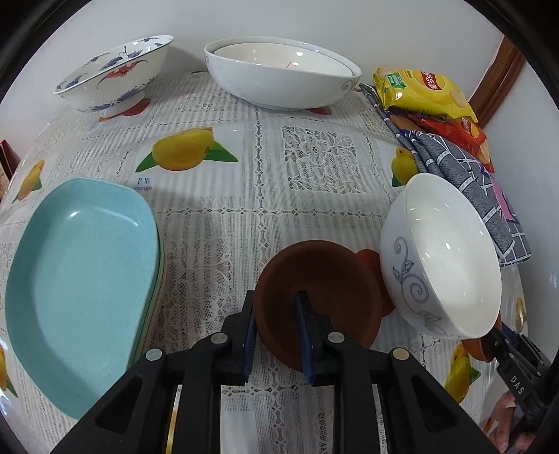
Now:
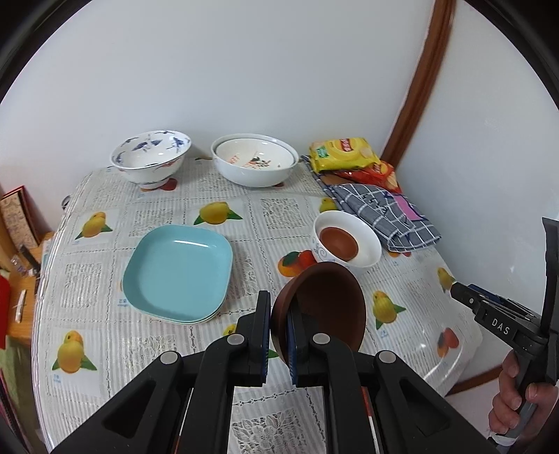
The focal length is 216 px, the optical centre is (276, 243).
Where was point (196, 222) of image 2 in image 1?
[140, 168]
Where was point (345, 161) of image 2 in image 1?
[429, 101]
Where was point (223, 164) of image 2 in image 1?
[220, 62]
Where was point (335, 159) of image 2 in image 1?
[415, 94]
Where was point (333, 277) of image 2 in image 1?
moved
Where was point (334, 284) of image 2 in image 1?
moved
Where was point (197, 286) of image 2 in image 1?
[102, 321]
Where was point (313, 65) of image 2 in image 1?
out of view
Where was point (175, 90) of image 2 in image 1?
out of view
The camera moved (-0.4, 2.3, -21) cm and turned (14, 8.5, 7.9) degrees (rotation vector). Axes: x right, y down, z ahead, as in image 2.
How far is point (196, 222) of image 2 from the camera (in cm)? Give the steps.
Same point in image 1: (140, 168)
Lens distortion: too large to triangulate
Estimated depth ~ 34.7 cm
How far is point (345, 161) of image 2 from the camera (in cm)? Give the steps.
Same point in image 1: (429, 101)
Lens distortion: too large to triangulate
Estimated depth ~ 50.5 cm
